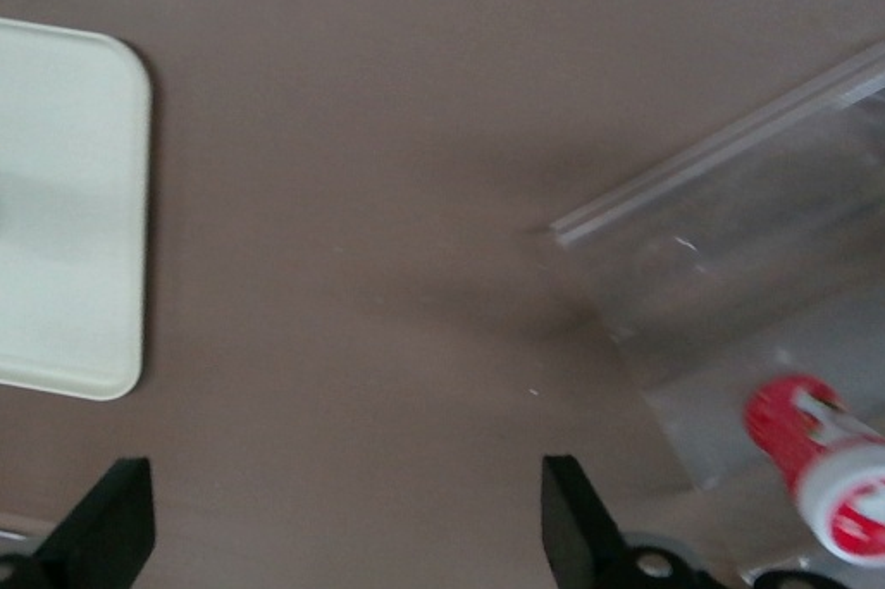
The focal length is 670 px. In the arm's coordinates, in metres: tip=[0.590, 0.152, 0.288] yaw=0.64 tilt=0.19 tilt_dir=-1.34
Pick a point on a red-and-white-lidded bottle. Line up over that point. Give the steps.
Red-and-white-lidded bottle: at (841, 465)
Going straight down, the gripper lands at: (411, 179)
Offset right in the image: about 0.200 m
Offset up in the image: about -0.097 m
Image right, in the arm's axes = (cos(yaw), sin(yaw)) = (cos(0.64), sin(0.64)) = (0.802, 0.597)
Image up, in the arm's axes = (-sin(yaw), cos(yaw)) = (-0.597, 0.802)
Move = offset right * image right + offset up * image up = 0.200 * (0.802, 0.597) + (-0.097) * (-0.597, 0.802) = (0.218, 0.042) m
Target = tip + move = (0.590, 0.152) + (0.218, 0.042) = (0.808, 0.194) m
Length of the move = sqrt(0.218^2 + 0.042^2) = 0.222 m
Lined up before the move (within 0.02 m)? 0.222 >= 0.02, so no
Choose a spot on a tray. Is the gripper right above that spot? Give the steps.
Tray: at (23, 216)
Going straight down, the gripper lands at: (411, 179)
Offset right in the image: about -0.274 m
Offset up in the image: about -0.023 m
Image right, in the arm's axes = (cos(yaw), sin(yaw)) = (cos(0.64), sin(0.64)) = (0.802, 0.597)
Image up, in the arm's axes = (-sin(yaw), cos(yaw)) = (-0.597, 0.802)
Move = offset right * image right + offset up * image up = -0.274 * (0.802, 0.597) + (-0.023) * (-0.597, 0.802) = (-0.206, -0.182) m
Target = tip + move = (0.590, 0.152) + (-0.206, -0.182) = (0.384, -0.030) m
Length of the move = sqrt((-0.206)^2 + (-0.182)^2) = 0.275 m
Lined up (within 0.02 m)? 0.275 >= 0.02, so no
